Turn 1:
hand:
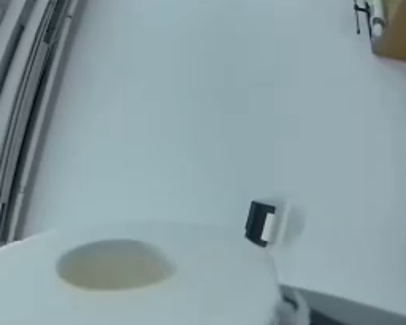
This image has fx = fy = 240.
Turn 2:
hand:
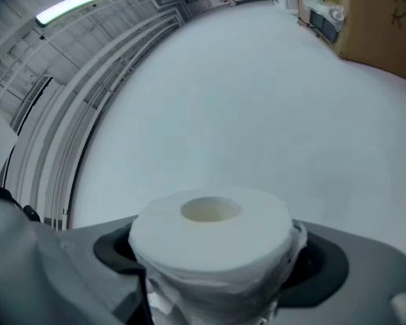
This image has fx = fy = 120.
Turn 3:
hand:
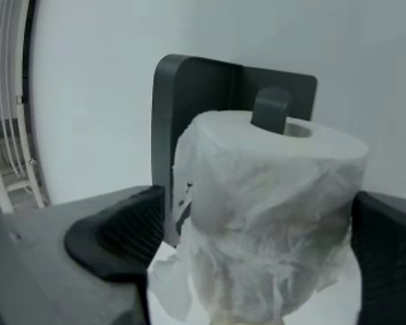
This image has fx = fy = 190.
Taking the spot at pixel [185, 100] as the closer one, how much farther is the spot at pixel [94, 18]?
By about 21.4 centimeters.
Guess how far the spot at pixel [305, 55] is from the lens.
The depth is 14.6 centimeters.
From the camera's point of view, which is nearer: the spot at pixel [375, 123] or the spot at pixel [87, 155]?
The spot at pixel [375, 123], I think.
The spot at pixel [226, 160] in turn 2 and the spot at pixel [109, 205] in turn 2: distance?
Estimated: 59.9 centimeters.
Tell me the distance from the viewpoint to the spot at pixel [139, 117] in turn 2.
Roughly 64.1 centimeters from the viewpoint.
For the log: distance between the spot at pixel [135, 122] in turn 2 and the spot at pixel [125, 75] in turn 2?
About 148.4 centimeters apart.
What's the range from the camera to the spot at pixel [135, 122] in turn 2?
Depth: 63.2 centimeters.
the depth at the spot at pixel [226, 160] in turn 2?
Roughly 31.8 centimeters from the viewpoint.
